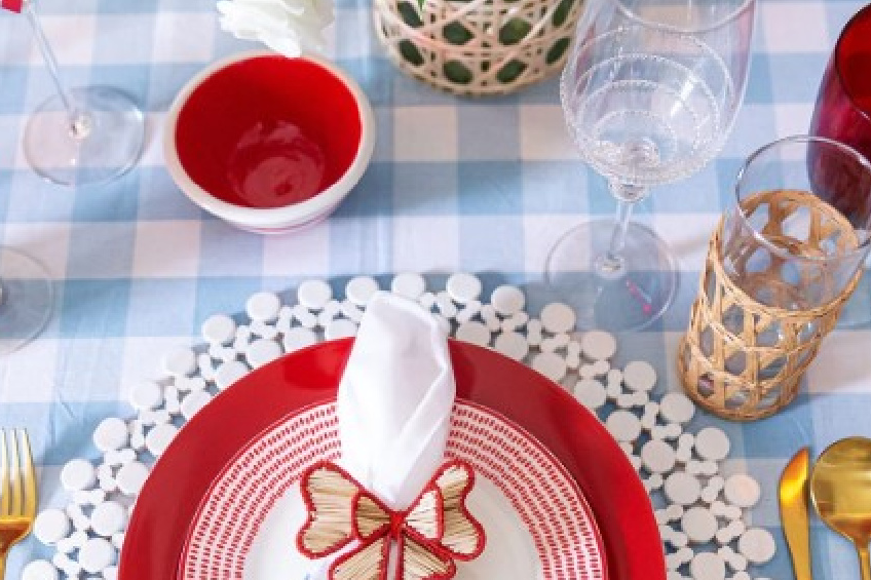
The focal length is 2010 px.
From the lens, the red charger plate is about 41.2 in away.
distance from the gold fork @ <2, 535> to the red charger plate @ <315, 386> is roughly 7.0 in
From the viewpoint of this photo, the gold fork @ <2, 535> is 40.8 in away.
